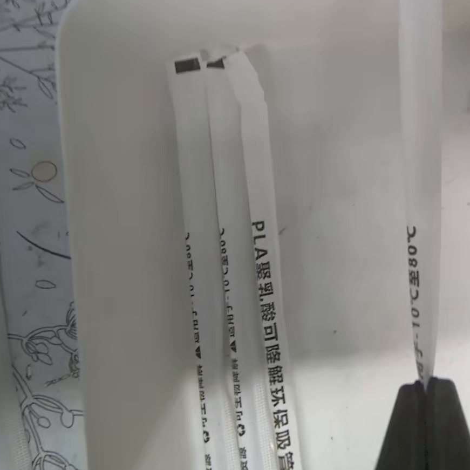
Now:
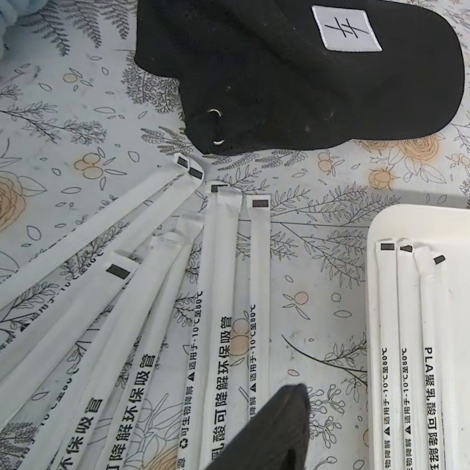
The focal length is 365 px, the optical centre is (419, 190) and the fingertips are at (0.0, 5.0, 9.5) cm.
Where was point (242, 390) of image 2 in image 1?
out of view
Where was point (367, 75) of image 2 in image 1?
out of view
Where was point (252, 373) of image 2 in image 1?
out of view
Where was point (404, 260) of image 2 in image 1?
[217, 84]
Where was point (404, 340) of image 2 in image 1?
[222, 215]
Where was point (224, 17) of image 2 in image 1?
out of view
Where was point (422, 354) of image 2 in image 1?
[250, 233]
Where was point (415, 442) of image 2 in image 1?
[245, 362]
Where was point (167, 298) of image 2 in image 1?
out of view
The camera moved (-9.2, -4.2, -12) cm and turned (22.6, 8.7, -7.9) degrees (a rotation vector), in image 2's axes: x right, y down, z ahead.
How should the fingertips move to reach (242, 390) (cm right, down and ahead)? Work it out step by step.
In image 1: out of view, so can't triangulate
Estimated depth ~ 20.3 cm
Right of the camera ~ -9.9 cm
Down from the camera ~ 10.4 cm
Offset = (right, down, depth) - fingertips = (-9.9, 10.4, 20.3) - (0.0, 5.0, 9.5) = (-9.9, 5.4, 10.8) cm
Between the fingers? no
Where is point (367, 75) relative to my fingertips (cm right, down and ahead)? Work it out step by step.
In image 1: out of view, so can't triangulate
Estimated depth ~ 26.9 cm
Right of the camera ~ -3.9 cm
Down from the camera ~ -7.9 cm
Offset = (right, down, depth) - fingertips = (-3.9, -7.9, 26.9) - (0.0, 5.0, 9.5) = (-3.9, -12.9, 17.4) cm
Between the fingers? no
